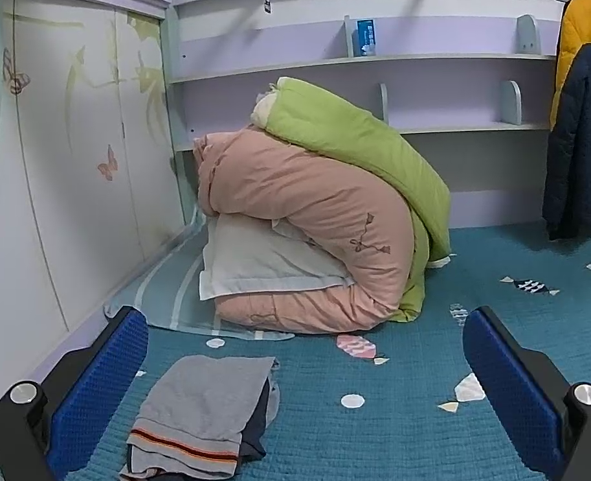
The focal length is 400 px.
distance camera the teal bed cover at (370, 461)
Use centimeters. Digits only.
54.4
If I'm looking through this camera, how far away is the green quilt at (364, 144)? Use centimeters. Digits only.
93.1
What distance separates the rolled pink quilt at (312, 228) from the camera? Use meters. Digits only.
0.868
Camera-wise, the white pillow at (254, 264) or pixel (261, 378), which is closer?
pixel (261, 378)
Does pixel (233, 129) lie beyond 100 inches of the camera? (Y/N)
N.
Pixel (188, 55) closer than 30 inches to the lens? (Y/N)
N.
